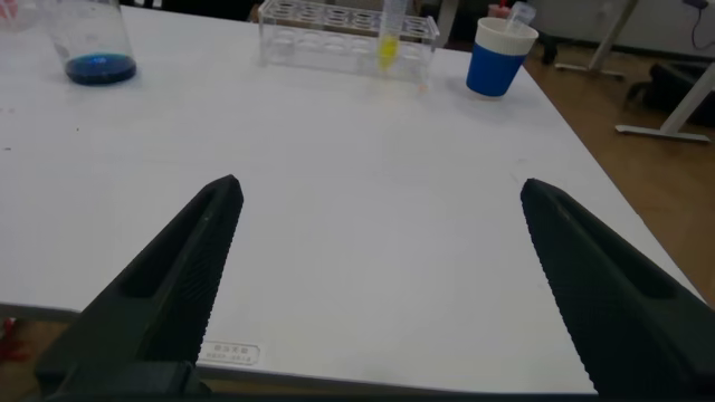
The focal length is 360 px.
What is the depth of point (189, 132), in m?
0.38
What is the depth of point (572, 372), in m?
0.24
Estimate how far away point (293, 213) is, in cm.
31.1
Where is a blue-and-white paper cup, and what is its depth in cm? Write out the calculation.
Pixel: (503, 46)
Edge pixels: (494, 96), (507, 31)
Size in pixels = √((507 − 494)² + (96 − 31)²) = 66 px
Real size ≈ 8.7 cm
Distance = focal length × real size / size in pixels = 360 × 8.7 / 66 = 47.5 cm
